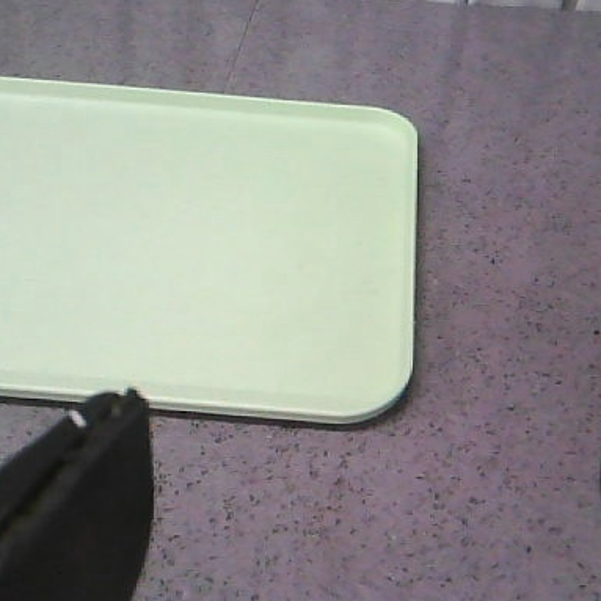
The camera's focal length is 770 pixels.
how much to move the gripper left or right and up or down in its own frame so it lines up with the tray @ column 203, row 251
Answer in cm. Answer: left by 9.1 centimetres, down by 9.1 centimetres
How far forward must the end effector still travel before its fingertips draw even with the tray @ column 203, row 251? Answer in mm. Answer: about 298 millimetres
